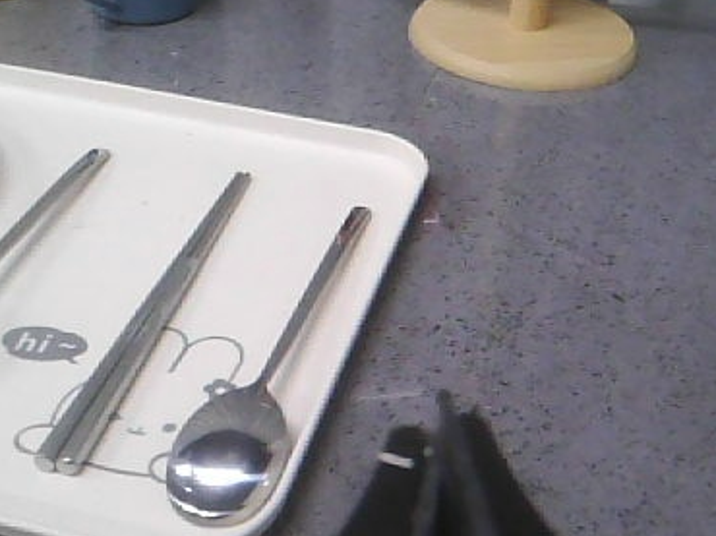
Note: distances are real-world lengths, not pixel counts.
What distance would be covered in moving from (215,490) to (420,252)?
15.8 centimetres

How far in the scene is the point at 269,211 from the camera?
1.445ft

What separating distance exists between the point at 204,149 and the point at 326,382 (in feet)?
0.621

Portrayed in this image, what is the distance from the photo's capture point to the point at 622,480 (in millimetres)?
319

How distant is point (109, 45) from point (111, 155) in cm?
13.6

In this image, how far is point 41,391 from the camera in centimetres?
34.6

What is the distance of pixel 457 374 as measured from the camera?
0.359m

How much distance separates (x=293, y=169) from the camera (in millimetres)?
470

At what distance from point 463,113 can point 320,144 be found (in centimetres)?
9.4

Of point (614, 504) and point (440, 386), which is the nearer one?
point (614, 504)

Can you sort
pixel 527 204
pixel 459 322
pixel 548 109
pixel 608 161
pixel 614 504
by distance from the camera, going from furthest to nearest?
1. pixel 548 109
2. pixel 608 161
3. pixel 527 204
4. pixel 459 322
5. pixel 614 504

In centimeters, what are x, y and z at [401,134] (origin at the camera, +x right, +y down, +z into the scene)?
(2.3, -7.2, 50.8)

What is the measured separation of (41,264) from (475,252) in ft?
0.600

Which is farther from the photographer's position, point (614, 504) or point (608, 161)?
point (608, 161)

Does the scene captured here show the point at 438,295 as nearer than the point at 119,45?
Yes

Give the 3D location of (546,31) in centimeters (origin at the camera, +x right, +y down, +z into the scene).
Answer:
(12.0, -15.1, 59.7)

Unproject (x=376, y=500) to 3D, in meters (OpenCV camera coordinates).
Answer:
(0.002, 0.023, 0.094)

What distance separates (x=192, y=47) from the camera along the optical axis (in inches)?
22.97

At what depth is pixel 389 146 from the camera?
0.474 metres

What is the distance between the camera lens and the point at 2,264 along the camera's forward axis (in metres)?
0.403

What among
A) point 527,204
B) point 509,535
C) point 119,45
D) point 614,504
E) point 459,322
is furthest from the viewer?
point 119,45

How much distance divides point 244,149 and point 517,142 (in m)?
0.145

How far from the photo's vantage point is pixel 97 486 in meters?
0.312
